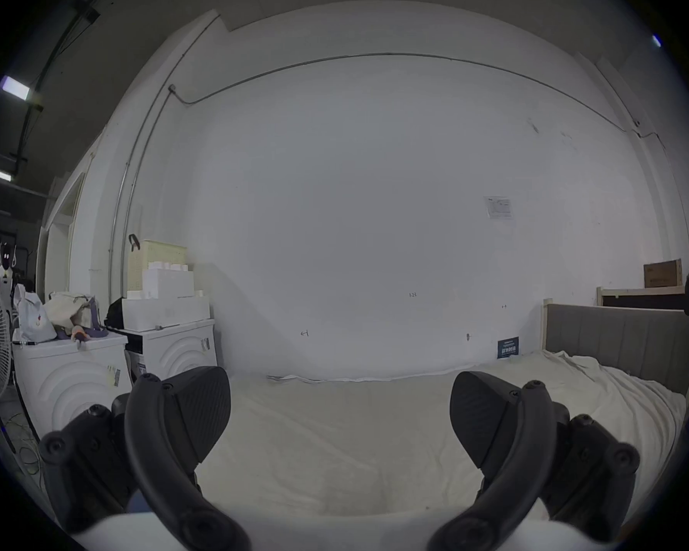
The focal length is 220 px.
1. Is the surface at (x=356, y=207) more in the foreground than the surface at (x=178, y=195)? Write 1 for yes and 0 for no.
1
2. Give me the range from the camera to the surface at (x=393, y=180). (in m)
1.25
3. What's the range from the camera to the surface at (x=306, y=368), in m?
1.23
